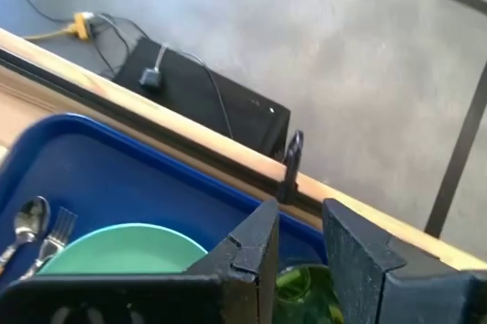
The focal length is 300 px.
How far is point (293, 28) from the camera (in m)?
1.392
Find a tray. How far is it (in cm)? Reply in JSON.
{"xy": [74, 163], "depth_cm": 39.1}
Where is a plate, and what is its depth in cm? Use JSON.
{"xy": [129, 247], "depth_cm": 36.8}
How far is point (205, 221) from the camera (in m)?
0.391
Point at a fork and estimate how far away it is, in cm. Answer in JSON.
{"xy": [54, 243], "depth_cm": 37.1}
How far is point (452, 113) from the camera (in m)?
1.372
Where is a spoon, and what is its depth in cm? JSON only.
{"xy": [32, 218], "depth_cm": 36.6}
